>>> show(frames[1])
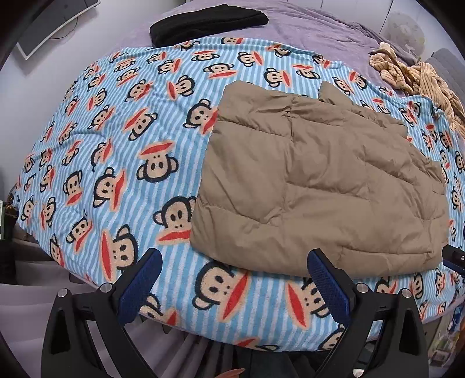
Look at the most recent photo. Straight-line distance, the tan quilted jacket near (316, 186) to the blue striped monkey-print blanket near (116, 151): 0.351 m.
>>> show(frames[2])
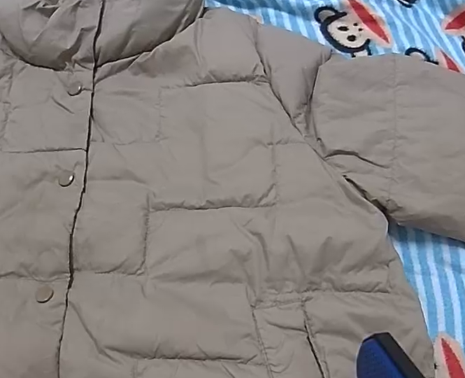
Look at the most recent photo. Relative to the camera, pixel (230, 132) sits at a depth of 0.362 m.
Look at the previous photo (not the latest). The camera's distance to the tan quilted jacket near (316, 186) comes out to 0.203 m.
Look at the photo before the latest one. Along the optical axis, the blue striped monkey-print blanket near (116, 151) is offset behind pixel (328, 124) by 0.055 m.
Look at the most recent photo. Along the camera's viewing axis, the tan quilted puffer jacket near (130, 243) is 0.315 m out.
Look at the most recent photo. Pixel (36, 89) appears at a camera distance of 0.385 m.
